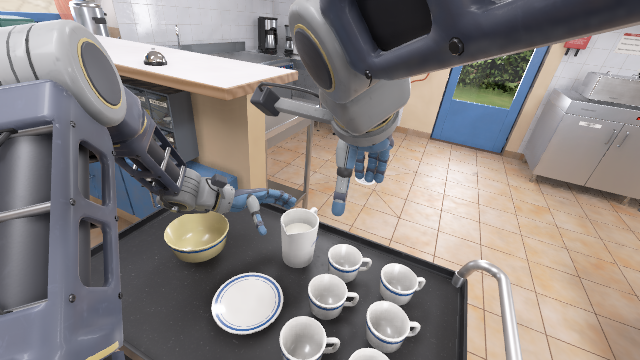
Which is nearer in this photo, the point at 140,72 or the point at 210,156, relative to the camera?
the point at 140,72

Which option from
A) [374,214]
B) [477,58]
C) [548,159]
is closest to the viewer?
[477,58]

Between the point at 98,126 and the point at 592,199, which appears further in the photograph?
the point at 592,199

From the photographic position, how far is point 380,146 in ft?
0.927

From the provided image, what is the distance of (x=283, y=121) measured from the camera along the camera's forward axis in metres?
1.477

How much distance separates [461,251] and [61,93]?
7.234 feet

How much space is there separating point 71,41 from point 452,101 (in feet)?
13.046

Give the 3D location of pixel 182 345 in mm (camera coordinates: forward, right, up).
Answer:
(476, -232, -279)

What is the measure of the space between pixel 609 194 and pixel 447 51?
410.3 cm

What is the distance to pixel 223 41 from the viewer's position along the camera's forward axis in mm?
3349

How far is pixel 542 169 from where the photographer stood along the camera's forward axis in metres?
2.858

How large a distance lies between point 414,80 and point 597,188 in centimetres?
218.0

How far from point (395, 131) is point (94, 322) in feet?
13.425

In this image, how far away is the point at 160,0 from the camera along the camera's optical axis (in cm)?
255.1

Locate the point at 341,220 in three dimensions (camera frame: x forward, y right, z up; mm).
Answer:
(2168, 165, -311)

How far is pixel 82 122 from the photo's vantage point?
242 mm

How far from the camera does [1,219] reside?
0.196 metres

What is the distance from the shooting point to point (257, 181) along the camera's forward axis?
132.4 centimetres

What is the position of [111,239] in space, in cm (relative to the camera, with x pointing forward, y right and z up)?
(24.4, -18.0, -5.1)

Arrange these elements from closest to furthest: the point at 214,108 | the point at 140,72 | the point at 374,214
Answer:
the point at 140,72, the point at 214,108, the point at 374,214

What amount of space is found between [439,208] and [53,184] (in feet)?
8.364

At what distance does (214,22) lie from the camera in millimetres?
3154
